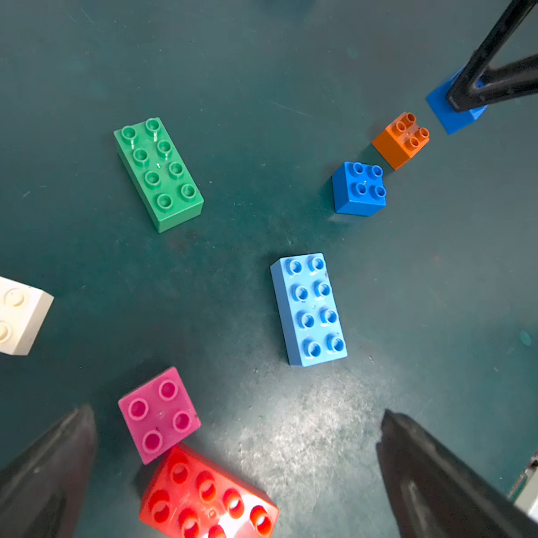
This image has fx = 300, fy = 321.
A person stands opposite the camera, facing it. Is 'reach right from the long light blue brick seen at (310, 308)' the right advice for getting the green brick seen at (158, 173)?
Answer: yes
Coming at the green brick seen at (158, 173) from the side opposite the long light blue brick seen at (310, 308): is that the right or left in the camera image?
Answer: left
Judging by the camera image, is 'the gripper is not to the left of the pink brick seen at (158, 415)' true or false?
Answer: true
